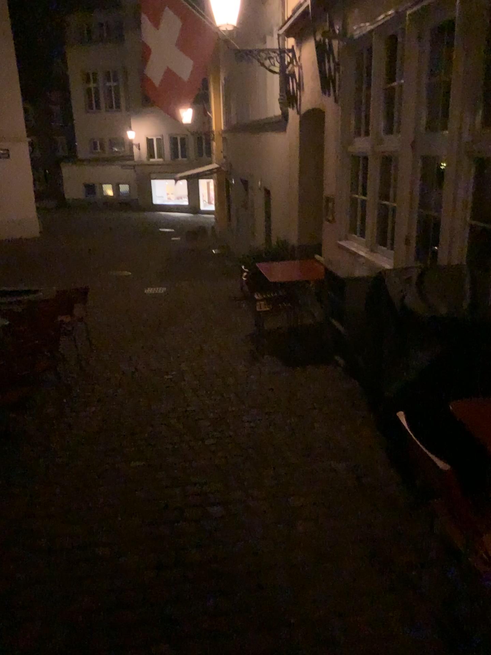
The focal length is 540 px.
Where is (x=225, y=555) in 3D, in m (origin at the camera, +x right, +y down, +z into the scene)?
(-0.09, 1.04, 2.41)

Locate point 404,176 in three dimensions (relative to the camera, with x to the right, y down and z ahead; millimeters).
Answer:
(1311, -1180, 4465)

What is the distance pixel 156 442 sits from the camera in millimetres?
3645

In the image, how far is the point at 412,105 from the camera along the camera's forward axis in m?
4.22

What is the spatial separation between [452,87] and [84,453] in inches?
133

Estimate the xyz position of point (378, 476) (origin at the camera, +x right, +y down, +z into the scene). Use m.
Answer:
(0.75, 0.87, 3.03)

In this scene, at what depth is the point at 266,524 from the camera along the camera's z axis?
2633mm

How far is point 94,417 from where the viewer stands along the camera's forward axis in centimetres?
412

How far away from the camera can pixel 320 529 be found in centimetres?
254

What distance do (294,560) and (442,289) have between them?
5.28 feet

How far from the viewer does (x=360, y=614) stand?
2.01 m

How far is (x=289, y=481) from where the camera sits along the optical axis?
119 inches

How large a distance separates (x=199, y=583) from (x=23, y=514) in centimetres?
112

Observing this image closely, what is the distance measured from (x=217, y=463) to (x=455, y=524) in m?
1.82

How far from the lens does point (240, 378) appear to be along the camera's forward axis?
482cm

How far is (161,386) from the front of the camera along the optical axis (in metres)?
4.70

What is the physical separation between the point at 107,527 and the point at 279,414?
5.40 feet
